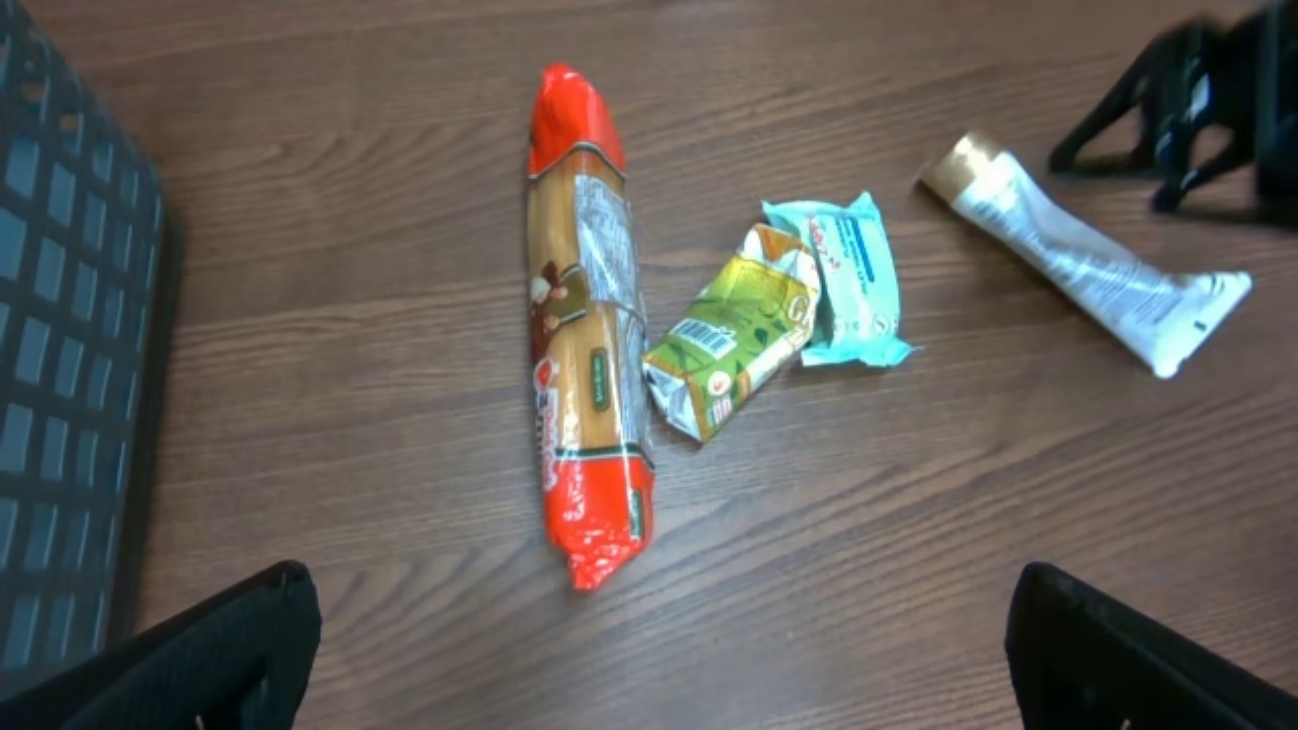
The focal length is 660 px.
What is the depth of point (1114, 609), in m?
0.07
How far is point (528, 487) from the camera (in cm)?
38.1
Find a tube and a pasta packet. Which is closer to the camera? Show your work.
Tube: pixel (1161, 311), depth ≈ 40.5 cm
Pasta packet: pixel (583, 276), depth ≈ 36.0 cm
Comparison: 36.0 < 40.5
Closer: pasta packet
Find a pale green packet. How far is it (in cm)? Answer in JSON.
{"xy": [858, 315], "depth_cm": 38.9}
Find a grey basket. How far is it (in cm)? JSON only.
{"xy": [88, 242], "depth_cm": 30.1}
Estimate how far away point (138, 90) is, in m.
0.43
